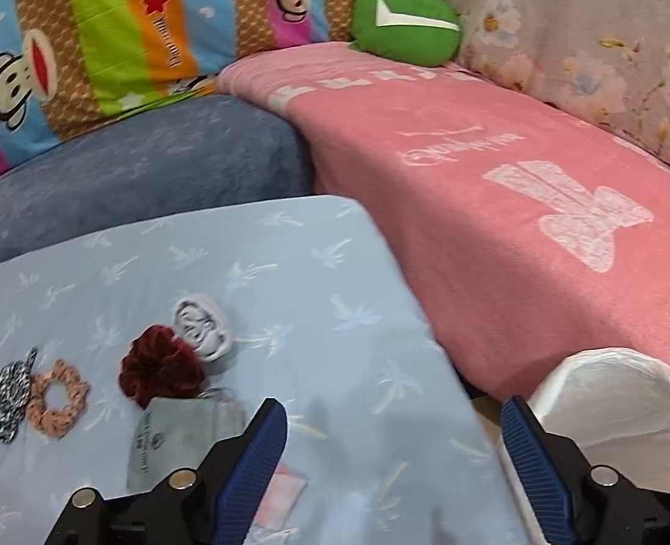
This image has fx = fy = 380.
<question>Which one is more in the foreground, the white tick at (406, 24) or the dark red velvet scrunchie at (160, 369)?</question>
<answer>dark red velvet scrunchie</answer>
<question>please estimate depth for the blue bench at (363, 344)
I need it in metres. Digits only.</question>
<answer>0.326</answer>
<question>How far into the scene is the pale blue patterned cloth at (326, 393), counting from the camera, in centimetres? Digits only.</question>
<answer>28.9</answer>
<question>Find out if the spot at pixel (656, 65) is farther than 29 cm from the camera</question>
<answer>yes</answer>
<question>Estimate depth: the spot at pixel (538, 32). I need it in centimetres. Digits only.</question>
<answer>77.0</answer>
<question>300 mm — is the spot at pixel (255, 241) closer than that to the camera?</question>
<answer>no</answer>
